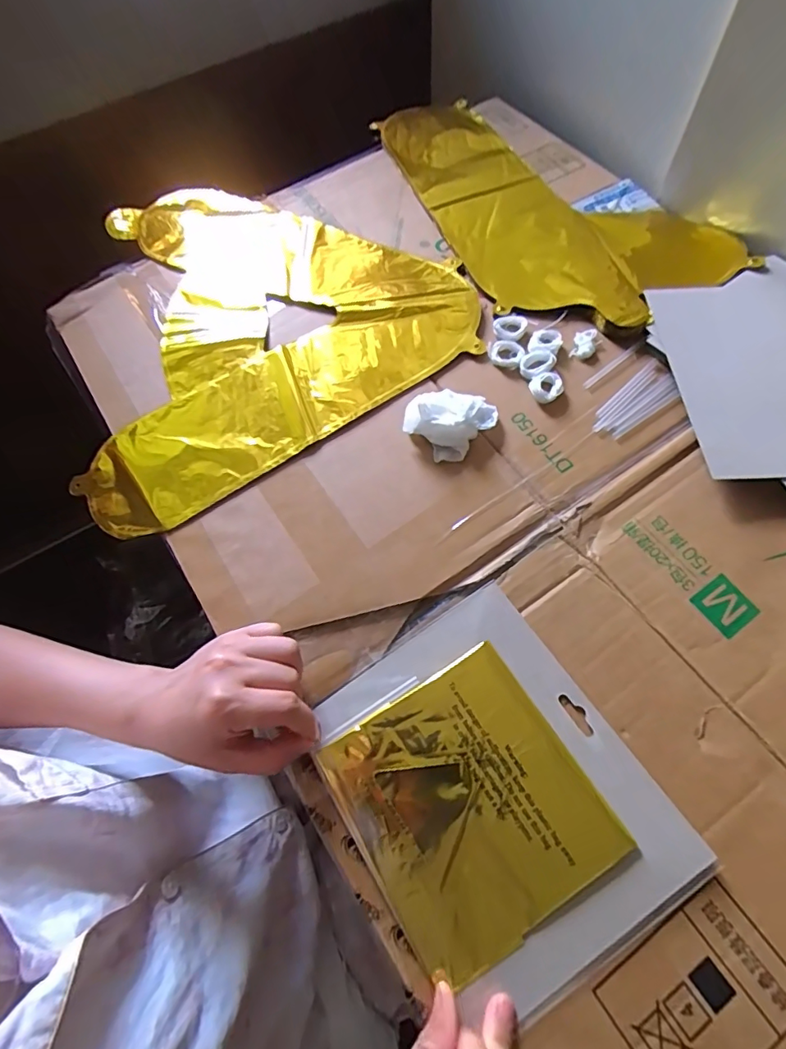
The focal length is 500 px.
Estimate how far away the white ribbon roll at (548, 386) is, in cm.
41.2
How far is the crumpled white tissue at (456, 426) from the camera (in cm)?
39.2
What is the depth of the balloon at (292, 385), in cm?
47.1
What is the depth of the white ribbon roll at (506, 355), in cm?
44.0
